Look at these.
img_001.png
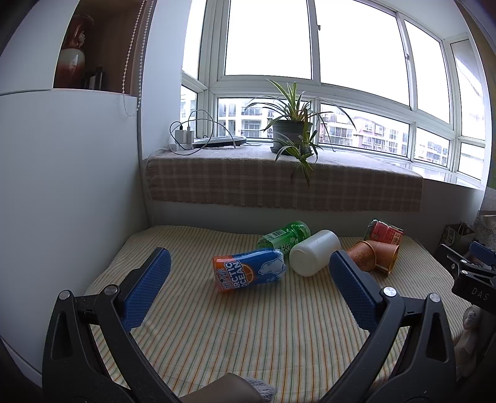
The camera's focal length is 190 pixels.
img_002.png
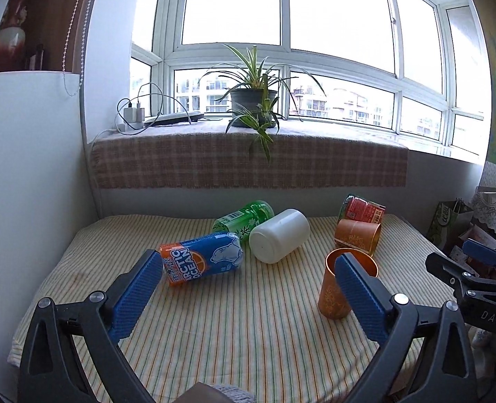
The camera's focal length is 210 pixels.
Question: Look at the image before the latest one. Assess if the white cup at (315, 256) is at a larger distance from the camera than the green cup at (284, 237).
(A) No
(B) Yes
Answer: A

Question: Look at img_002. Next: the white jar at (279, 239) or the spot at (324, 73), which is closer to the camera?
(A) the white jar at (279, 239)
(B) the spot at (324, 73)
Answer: A

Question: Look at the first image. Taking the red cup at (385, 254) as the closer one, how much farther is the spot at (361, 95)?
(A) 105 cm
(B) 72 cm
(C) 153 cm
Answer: B

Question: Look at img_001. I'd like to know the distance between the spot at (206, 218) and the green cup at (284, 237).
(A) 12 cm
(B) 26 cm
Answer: B

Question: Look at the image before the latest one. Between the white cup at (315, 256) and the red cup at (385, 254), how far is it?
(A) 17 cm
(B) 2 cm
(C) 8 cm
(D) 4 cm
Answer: A

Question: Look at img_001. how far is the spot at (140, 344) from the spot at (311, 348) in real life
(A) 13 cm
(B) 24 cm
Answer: B

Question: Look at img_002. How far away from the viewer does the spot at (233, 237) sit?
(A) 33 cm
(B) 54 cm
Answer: A

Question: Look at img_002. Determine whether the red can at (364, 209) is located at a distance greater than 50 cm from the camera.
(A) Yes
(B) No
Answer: B

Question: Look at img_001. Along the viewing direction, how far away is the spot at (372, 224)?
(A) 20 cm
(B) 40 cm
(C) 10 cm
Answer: B

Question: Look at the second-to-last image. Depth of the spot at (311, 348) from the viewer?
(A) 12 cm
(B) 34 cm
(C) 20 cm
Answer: C

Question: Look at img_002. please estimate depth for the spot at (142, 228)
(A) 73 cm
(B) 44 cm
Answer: B

